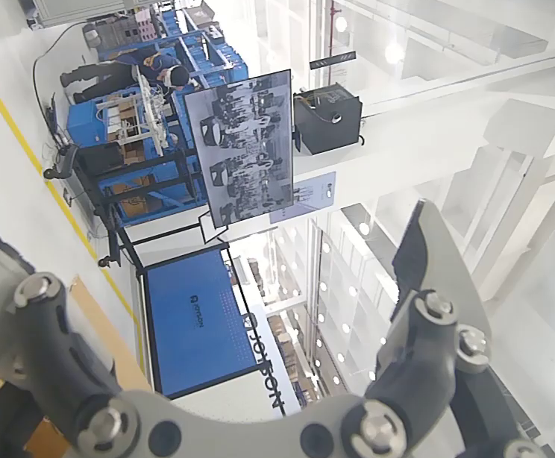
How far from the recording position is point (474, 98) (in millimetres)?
4134

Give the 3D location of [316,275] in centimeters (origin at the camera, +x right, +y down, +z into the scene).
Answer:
(107.6, 128.3, 1031.2)

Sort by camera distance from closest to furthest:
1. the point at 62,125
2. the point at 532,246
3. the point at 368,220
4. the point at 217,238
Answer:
the point at 62,125 < the point at 217,238 < the point at 532,246 < the point at 368,220

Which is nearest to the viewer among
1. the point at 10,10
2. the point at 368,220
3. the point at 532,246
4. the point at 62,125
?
the point at 10,10

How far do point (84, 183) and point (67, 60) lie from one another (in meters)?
1.75

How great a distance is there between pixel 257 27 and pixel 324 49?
77.99 inches

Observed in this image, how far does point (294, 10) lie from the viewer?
9.49 metres

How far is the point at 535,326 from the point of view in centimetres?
721.0

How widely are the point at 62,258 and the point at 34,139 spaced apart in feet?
2.62

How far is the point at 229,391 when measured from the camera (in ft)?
10.14

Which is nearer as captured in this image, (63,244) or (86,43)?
(63,244)

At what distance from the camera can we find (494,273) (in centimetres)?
680.4

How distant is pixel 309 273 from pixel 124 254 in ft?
23.36

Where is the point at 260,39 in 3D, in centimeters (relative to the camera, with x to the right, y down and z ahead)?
(-43.4, -522.8, 935.3)

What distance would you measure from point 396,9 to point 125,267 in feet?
25.91

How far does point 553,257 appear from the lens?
6.40 m

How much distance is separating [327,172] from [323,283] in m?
7.02

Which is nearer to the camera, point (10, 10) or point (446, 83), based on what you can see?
point (10, 10)

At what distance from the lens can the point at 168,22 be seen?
18.335 ft

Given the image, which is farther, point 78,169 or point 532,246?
point 532,246

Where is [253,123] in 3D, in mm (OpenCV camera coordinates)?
(-178, -785, 2596)

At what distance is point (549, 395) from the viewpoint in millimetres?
7356

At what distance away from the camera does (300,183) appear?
12.381ft
